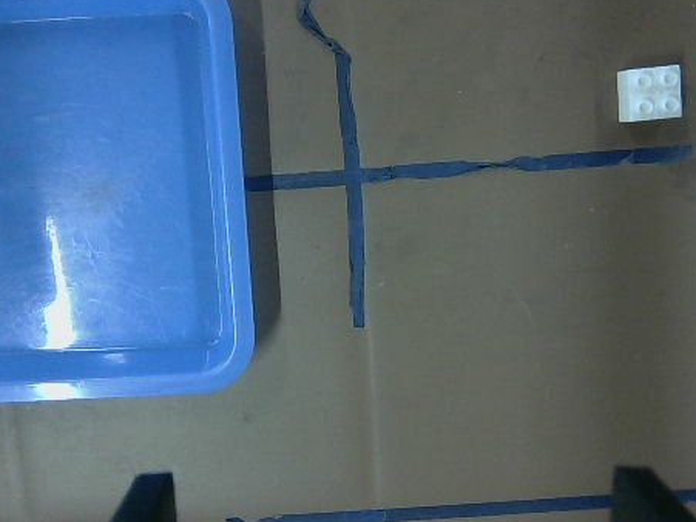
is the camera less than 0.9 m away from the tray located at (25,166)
Yep
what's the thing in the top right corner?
a white toy building brick
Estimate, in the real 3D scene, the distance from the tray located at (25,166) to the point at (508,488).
0.392 m
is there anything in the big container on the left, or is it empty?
It looks empty.
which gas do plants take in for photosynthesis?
carbon dioxide
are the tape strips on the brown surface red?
no, they're blue
